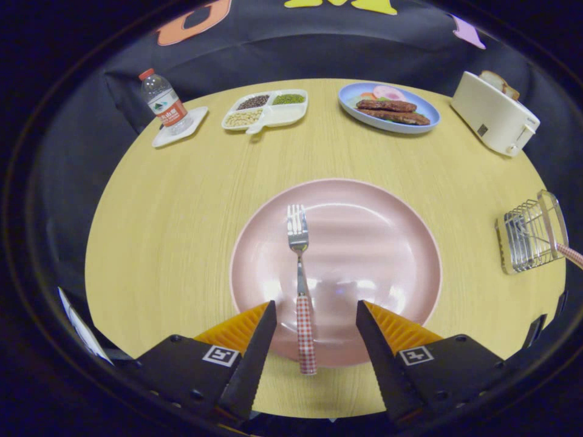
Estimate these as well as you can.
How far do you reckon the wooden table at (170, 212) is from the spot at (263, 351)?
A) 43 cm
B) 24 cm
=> B
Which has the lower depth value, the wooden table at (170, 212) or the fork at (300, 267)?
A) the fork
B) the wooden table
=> A
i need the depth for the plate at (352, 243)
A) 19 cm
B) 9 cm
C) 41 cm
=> A
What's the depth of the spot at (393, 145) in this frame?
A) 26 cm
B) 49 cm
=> A
